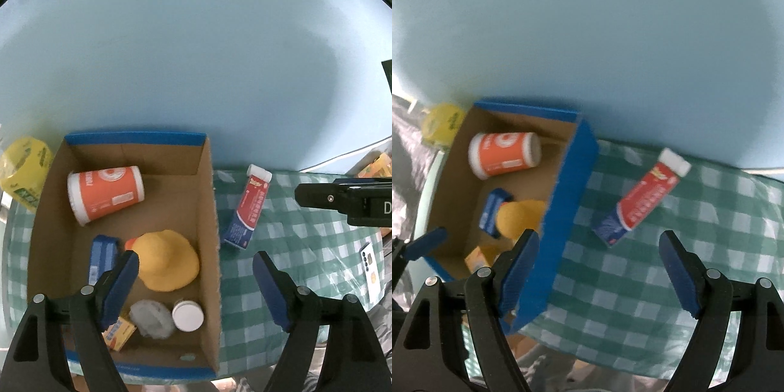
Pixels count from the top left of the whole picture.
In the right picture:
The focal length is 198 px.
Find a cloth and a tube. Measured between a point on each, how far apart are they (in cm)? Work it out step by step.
Cloth: pixel (703, 237), depth ≈ 26.0 cm
Tube: pixel (645, 199), depth ≈ 26.7 cm
Offset across the image ≈ 10.8 cm
Depth offset = 26.7 - 26.0 = 0.7 cm
Straight-line distance = sqrt(offset across the image^2 + depth offset^2) = sqrt(10.8^2 + 0.7^2) = 10.8 cm
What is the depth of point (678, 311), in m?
0.241
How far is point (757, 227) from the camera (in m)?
0.240
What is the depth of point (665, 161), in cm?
27.2
